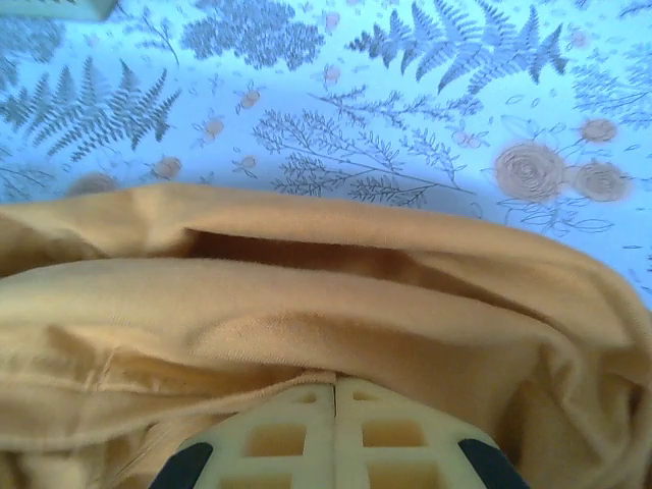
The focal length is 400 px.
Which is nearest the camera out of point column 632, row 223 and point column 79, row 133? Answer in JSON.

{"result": "point column 632, row 223"}

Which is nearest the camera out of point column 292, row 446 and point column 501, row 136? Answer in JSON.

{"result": "point column 292, row 446"}

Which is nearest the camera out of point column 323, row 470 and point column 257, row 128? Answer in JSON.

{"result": "point column 323, row 470"}

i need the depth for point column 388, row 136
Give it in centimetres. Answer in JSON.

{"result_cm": 26.7}

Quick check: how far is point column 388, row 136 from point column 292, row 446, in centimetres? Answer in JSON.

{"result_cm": 22.8}

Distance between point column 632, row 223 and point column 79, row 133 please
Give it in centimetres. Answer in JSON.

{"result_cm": 37.4}

